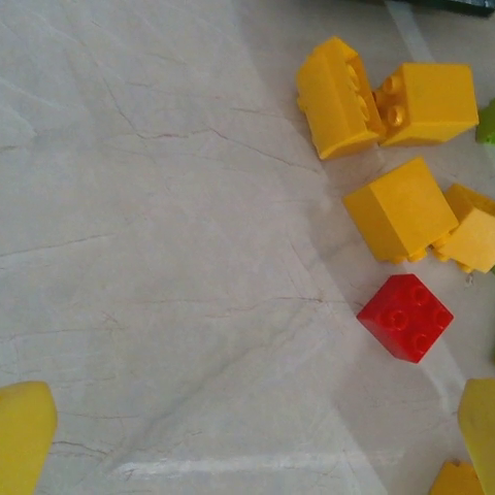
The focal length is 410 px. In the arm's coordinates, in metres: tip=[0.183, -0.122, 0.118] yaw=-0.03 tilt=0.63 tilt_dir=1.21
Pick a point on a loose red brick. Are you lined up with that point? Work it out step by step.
Loose red brick: pixel (405, 317)
Spot straight below the gripper: (205, 353)
Gap right in the picture ≈ 0.092 m
Gap up in the picture ≈ 0.017 m
Picture right, in the arm's axes = (cos(yaw), sin(yaw)) = (cos(-0.03), sin(-0.03)) = (1.000, -0.030)
Picture up, in the arm's axes = (-sin(yaw), cos(yaw)) = (0.030, 1.000)
Move = gap right × picture right + gap up × picture up = 0.092 × (1.000, -0.030) + 0.017 × (0.030, 1.000) = (0.093, 0.014) m
Target = tip + move = (0.183, -0.122) + (0.093, 0.014) = (0.276, -0.108) m
Length of the move = √(0.093² + 0.014²) = 0.094 m
Lined up (within 0.02 m)? 0.094 ≥ 0.02, so no
